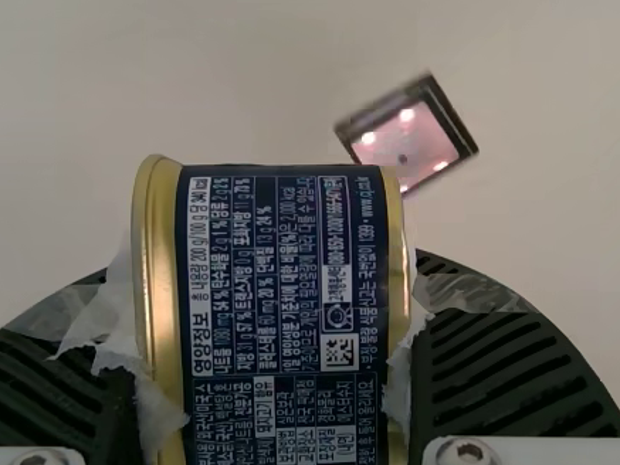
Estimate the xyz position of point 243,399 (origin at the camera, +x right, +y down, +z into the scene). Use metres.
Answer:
(-0.012, 0.030, 0.099)

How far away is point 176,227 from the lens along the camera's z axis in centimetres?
9.9

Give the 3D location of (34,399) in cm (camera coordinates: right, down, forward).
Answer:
(-4.3, 2.6, 8.6)

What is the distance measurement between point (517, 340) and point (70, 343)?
0.256ft

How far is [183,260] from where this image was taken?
99 millimetres

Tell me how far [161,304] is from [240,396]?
2.2 centimetres

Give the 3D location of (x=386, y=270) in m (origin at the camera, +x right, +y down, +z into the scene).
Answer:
(0.014, 0.007, 0.101)

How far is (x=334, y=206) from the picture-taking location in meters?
0.102

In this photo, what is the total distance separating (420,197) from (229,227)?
0.694 feet

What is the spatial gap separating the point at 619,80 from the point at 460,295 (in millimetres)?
270

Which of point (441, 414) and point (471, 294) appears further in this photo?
point (471, 294)

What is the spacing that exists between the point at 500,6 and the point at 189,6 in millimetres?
173

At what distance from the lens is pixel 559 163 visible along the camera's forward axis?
30.3 centimetres

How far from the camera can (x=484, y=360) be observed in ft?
0.296

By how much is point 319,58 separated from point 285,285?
0.760 ft

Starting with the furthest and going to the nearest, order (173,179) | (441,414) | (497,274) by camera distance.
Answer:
(497,274), (173,179), (441,414)

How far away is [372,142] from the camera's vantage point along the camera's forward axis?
0.301 meters

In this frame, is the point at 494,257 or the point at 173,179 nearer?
the point at 173,179

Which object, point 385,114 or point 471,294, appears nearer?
point 471,294

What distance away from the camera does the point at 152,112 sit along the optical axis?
0.298m

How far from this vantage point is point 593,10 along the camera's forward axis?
1.038ft

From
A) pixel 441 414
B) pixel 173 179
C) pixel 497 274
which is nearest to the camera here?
pixel 441 414

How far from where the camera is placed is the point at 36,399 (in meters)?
0.086
